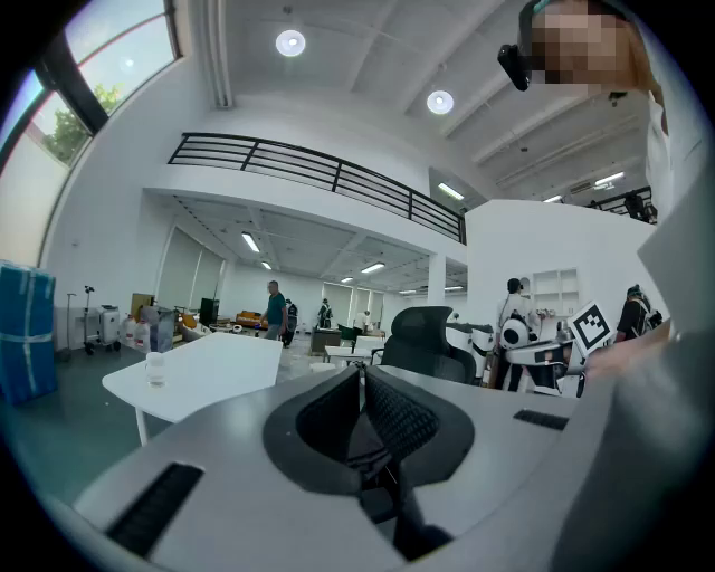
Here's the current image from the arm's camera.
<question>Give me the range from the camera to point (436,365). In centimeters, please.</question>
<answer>53.1 cm.</answer>
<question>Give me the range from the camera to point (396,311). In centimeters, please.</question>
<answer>602.7 cm.</answer>
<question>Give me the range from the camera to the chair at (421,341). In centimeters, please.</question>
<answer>62.1 cm.</answer>
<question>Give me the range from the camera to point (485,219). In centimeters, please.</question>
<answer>288.6 cm.</answer>
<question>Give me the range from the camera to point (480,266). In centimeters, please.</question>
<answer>291.3 cm.</answer>
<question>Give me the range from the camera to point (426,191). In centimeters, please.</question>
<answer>346.8 cm.</answer>
